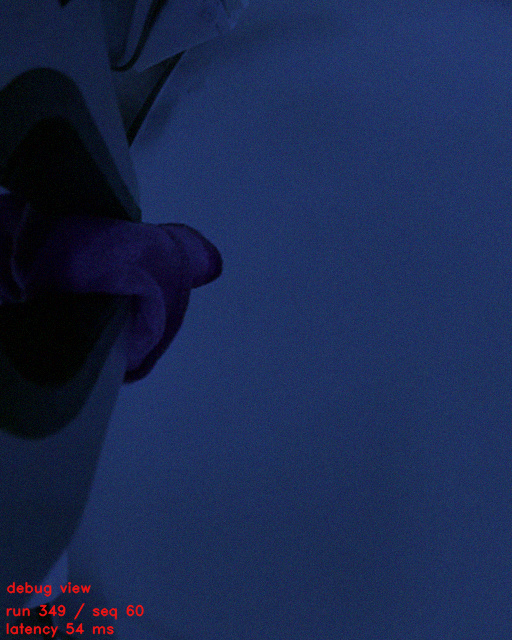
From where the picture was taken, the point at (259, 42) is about 79.7 centimeters away.
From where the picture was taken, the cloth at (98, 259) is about 9.3 centimeters away.
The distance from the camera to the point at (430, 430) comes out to 35.2 centimeters.
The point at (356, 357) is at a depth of 41.8 centimeters.
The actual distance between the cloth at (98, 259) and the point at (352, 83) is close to 92.5 centimeters.
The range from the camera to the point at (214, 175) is 63.5 centimeters.
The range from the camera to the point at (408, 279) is 41.3 centimeters.
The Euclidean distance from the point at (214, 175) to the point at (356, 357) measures 58.5 centimeters.
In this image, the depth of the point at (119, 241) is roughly 9.4 centimeters.
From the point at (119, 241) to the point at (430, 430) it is 45.9 centimeters.
